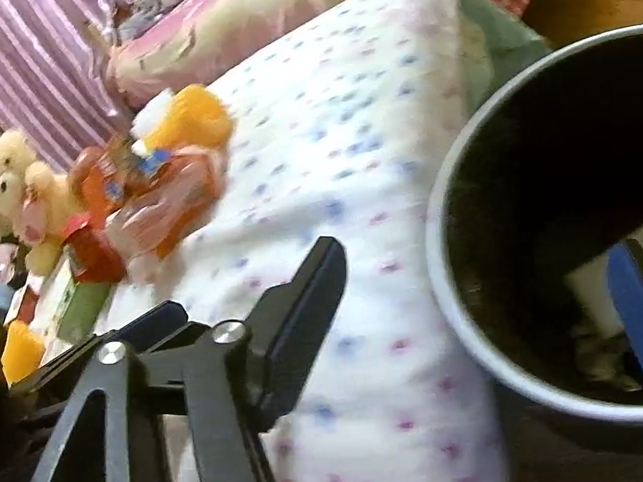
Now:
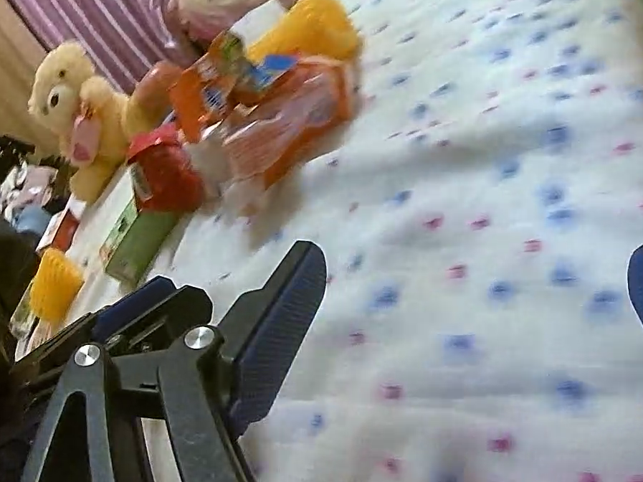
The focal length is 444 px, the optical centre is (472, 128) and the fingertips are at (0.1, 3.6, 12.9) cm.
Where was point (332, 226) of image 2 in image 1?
[204, 287]
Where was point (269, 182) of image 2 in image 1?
[163, 254]
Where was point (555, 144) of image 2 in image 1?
[333, 217]
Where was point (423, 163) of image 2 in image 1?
[253, 235]
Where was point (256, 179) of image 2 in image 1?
[150, 254]
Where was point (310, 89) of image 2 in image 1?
[185, 176]
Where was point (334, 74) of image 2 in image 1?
[204, 161]
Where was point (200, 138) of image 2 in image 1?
[106, 224]
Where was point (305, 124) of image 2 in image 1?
[185, 205]
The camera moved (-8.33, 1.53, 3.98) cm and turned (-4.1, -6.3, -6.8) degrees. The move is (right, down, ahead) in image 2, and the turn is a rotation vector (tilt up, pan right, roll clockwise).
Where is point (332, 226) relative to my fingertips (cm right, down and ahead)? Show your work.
Match in image 1: (204, 287)
Lens distortion: too large to triangulate
Estimated depth ≈ 20.9 cm
Right of the camera ≈ -7.0 cm
Down from the camera ≈ 4.9 cm
From the fingertips = (right, down, depth) - fingertips = (-7.0, 4.9, 20.9) - (0.1, 3.6, 12.9) = (-7.1, 1.3, 8.0) cm
Between the fingers? no
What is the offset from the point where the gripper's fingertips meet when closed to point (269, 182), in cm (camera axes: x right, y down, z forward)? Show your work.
Match in image 1: (163, 254)
Lens distortion: too large to triangulate
Estimated depth ≈ 24.2 cm
Right of the camera ≈ -12.0 cm
Down from the camera ≈ 3.2 cm
From the fingertips = (right, down, depth) - fingertips = (-12.0, 3.2, 24.2) - (0.1, 3.6, 12.9) = (-12.1, -0.4, 11.3) cm
Between the fingers? no
